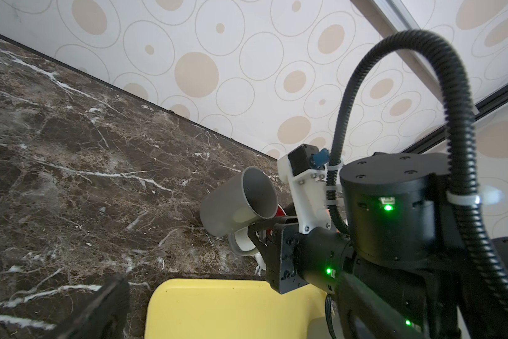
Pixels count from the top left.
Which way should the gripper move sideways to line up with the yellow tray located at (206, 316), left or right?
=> Left.
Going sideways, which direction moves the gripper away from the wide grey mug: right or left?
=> Left.
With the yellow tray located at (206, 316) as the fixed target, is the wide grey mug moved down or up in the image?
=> Down.
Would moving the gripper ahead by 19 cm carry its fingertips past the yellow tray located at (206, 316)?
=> Yep.
